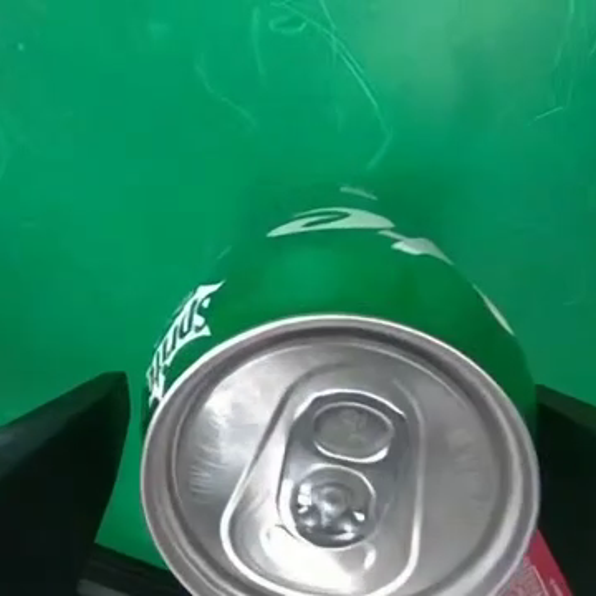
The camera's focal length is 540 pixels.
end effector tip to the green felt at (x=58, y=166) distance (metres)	0.13
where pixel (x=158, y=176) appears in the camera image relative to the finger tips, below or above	above
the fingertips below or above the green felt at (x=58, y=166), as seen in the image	below
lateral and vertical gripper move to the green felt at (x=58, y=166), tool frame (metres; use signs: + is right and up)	(-0.08, 0.04)
